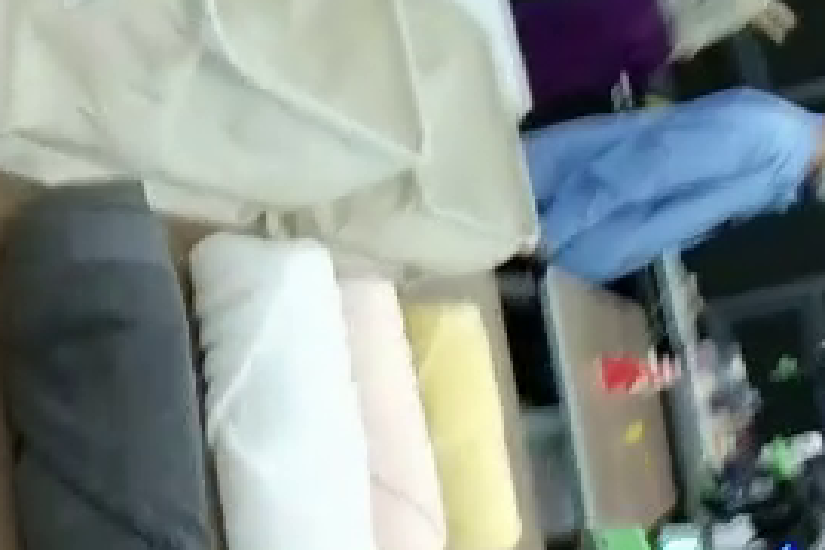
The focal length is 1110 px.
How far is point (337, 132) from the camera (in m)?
0.558
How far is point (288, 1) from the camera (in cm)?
73.3
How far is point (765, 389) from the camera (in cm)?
442.9
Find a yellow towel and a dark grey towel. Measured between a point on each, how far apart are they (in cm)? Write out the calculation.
Yellow towel: pixel (447, 328), depth ≈ 88.0 cm
Dark grey towel: pixel (102, 386), depth ≈ 44.9 cm
Difference across the image ≈ 21.8 cm
Depth difference = 88.0 − 44.9 = 43.1 cm
Distance = √(difference across the image² + depth difference²) = √(21.8² + 43.1²) = 48.3 cm
